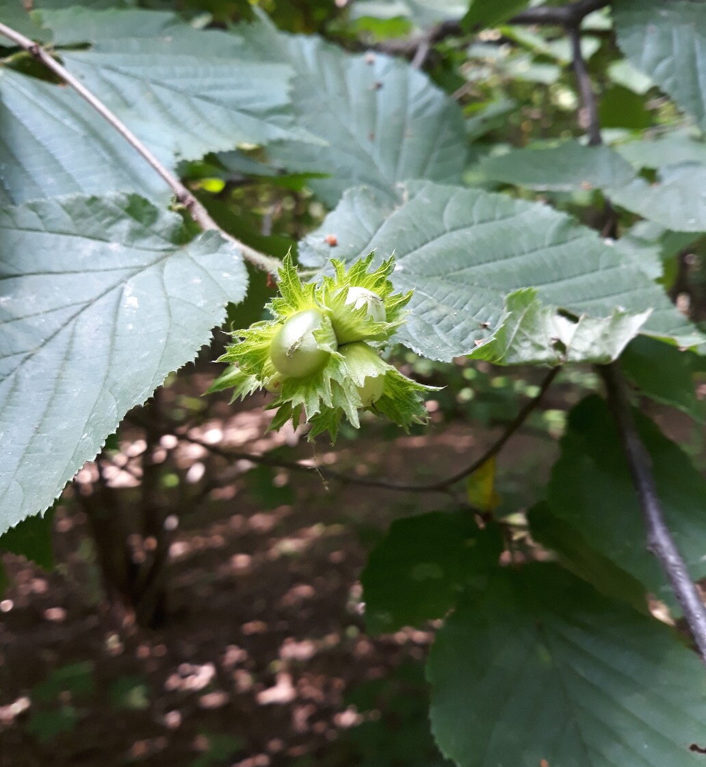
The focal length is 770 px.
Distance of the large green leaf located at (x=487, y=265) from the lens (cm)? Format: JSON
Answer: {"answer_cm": 20.4}
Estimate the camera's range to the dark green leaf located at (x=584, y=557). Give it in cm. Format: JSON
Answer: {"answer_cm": 24.7}
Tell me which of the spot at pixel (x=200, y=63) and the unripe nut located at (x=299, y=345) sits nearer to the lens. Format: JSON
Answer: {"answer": "unripe nut located at (x=299, y=345)"}
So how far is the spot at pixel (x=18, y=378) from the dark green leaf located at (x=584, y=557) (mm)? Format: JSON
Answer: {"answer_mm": 176}
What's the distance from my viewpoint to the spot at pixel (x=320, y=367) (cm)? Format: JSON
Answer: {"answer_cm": 15.3}
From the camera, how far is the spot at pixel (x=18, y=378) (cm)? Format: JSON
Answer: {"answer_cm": 16.7}
